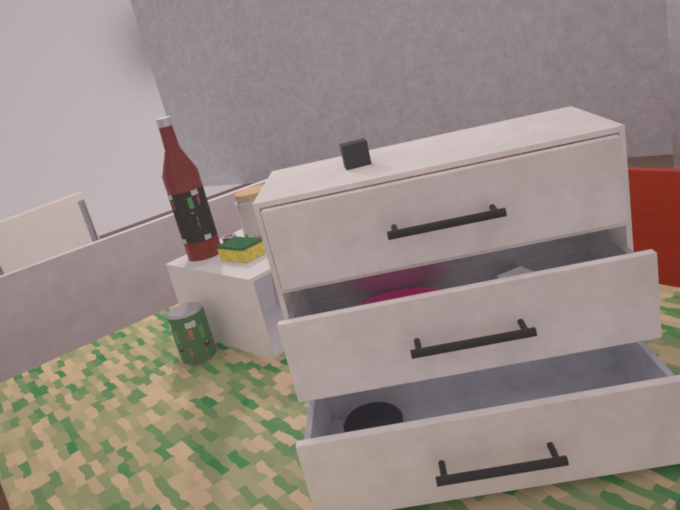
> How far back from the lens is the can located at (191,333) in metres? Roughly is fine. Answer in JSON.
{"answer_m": 1.2}
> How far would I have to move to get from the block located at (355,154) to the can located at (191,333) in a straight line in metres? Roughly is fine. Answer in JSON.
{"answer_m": 0.6}
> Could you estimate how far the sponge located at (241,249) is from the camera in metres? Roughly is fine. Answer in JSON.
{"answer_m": 1.2}
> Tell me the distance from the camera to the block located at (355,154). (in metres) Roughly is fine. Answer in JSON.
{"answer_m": 0.9}
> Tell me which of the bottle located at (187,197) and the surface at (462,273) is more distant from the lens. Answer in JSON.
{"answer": "bottle located at (187,197)"}
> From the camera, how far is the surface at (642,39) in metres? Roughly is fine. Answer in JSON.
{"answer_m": 3.9}
